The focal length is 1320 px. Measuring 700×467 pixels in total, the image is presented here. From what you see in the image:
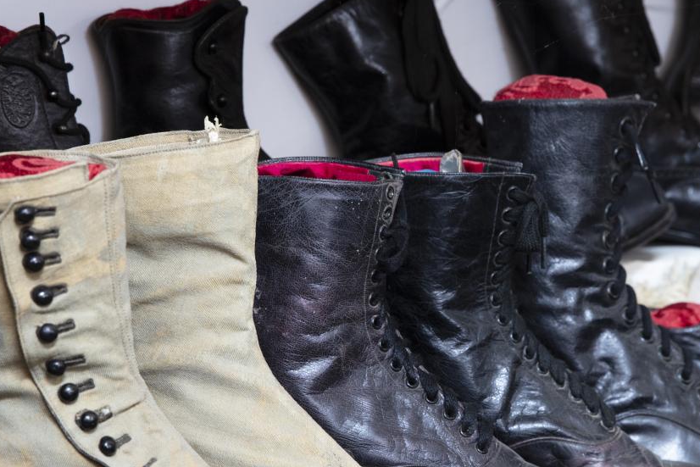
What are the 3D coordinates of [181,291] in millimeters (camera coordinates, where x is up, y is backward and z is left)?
(-36, -811, 102)

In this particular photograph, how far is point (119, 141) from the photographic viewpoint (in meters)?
0.85

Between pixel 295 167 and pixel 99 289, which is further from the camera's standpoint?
pixel 295 167

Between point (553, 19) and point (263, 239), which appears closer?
point (263, 239)

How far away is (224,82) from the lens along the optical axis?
42.2 inches

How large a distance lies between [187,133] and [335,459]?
24 centimetres

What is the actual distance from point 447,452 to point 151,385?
20 centimetres

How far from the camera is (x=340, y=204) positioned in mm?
833

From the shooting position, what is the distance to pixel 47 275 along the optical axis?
0.73 metres

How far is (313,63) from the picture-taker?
46.4 inches

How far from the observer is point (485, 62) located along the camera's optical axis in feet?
4.42

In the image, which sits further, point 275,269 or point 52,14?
point 52,14

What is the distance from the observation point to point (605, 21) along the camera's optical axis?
1.30 m

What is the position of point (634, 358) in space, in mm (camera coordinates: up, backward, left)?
(-99, -1031, -226)

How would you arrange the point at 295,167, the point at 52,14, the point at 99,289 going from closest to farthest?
the point at 99,289, the point at 295,167, the point at 52,14

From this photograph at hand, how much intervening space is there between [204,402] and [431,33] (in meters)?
0.50

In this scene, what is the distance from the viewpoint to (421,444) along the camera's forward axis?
0.88m

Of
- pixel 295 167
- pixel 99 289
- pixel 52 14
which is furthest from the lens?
pixel 52 14

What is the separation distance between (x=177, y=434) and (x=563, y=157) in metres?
0.39

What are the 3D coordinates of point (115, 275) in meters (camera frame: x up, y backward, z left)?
(-0.02, -0.76, 0.13)

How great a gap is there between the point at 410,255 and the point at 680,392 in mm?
278

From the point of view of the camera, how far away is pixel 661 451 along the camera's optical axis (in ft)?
3.35

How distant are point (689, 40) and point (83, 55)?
70 cm
